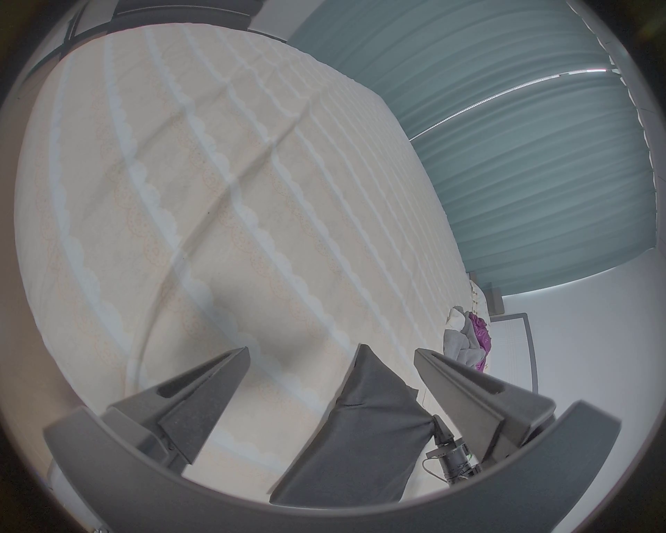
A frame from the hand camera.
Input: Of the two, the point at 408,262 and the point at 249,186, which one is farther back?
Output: The point at 408,262.
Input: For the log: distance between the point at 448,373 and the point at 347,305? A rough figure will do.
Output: Approx. 170 mm.
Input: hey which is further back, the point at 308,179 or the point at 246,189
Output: The point at 308,179.
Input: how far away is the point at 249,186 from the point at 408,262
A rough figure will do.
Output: Approx. 348 mm.
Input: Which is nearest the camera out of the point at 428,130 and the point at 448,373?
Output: The point at 448,373.
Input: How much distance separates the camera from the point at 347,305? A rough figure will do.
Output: Approx. 228 mm.
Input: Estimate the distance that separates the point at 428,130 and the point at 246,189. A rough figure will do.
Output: Approx. 1523 mm.
